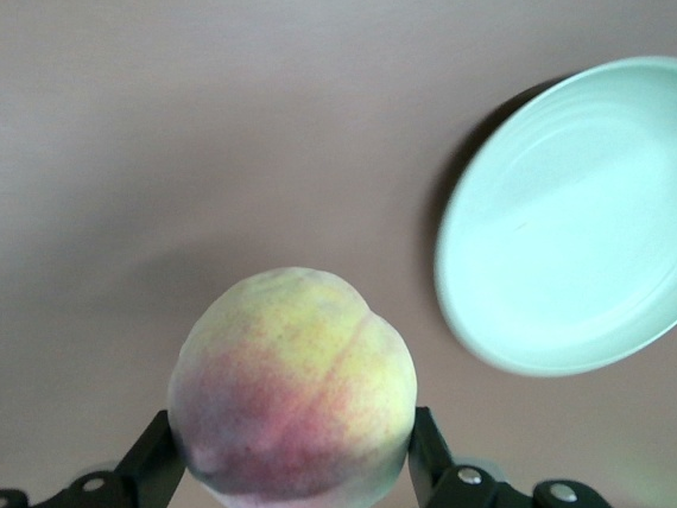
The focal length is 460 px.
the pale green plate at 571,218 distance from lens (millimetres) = 322
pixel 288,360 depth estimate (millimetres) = 121
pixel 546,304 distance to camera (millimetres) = 345
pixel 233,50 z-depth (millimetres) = 250
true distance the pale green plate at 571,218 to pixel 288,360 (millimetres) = 271
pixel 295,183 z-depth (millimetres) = 284
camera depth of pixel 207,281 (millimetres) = 301
